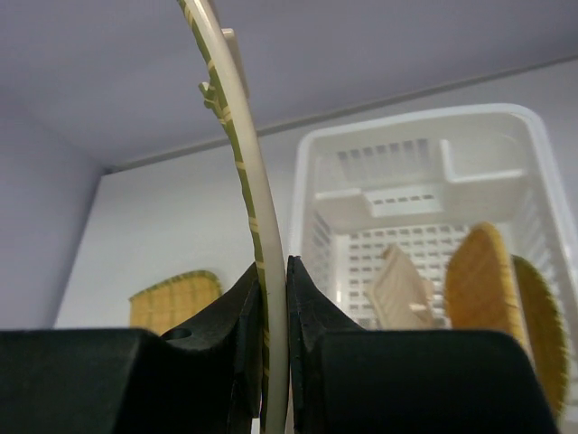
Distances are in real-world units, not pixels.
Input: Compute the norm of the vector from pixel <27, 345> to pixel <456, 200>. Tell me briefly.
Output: Around 53.1 cm.
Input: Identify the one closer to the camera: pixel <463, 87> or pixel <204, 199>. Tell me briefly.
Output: Looks like pixel <463, 87>.
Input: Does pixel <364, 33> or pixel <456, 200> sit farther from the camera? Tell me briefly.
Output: Pixel <364, 33>, by depth.
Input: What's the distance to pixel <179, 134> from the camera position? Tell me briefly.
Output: 84.2 cm, roughly.
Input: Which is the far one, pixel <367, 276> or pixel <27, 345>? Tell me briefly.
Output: The more distant is pixel <367, 276>.
